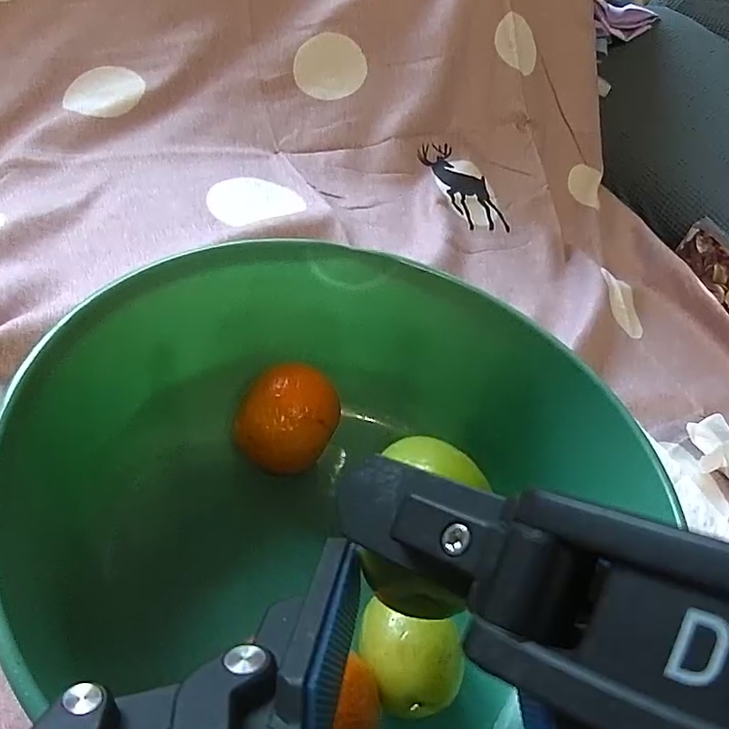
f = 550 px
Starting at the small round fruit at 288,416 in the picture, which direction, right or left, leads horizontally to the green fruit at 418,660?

right

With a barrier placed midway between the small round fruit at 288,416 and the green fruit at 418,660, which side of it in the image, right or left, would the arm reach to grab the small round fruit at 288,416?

left

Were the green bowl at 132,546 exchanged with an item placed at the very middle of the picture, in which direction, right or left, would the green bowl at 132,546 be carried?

right

